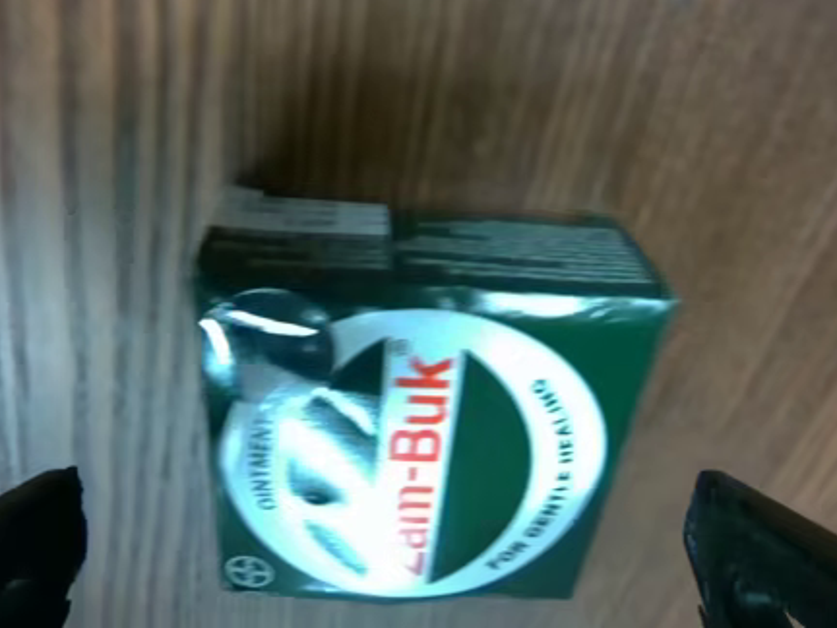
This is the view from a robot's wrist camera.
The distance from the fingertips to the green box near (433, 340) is 30 mm.
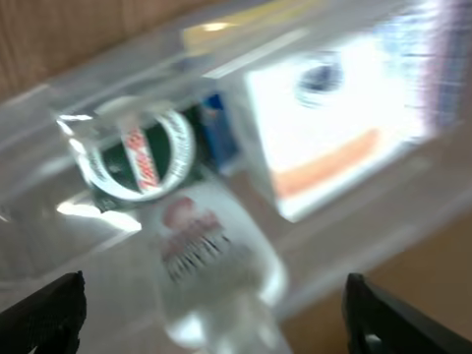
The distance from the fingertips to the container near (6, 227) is 155 mm.
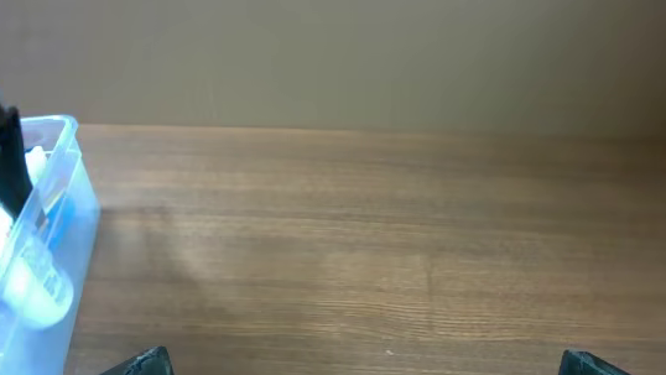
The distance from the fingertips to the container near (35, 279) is 265 mm.
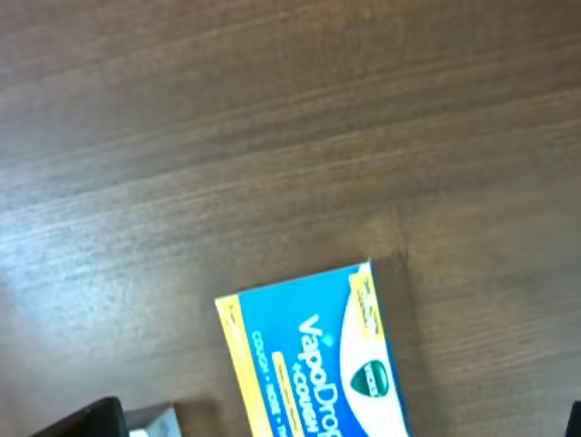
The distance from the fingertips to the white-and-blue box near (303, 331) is 134 mm.
